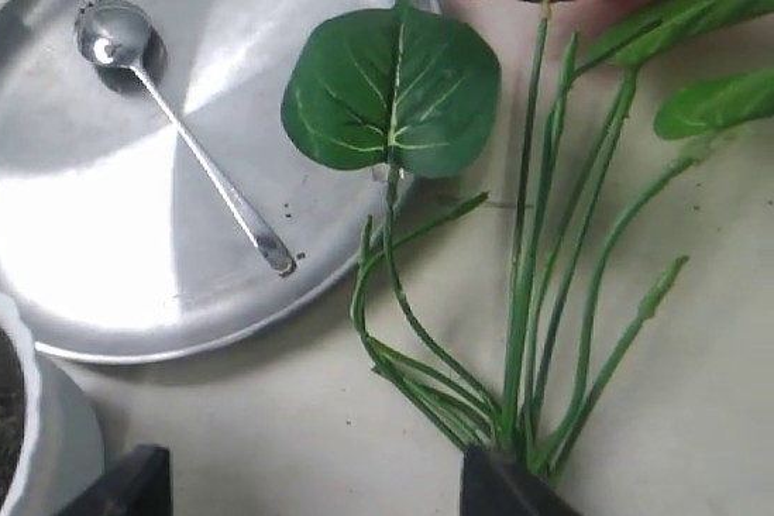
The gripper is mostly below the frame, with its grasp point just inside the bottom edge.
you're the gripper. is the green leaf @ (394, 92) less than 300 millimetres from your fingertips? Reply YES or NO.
YES
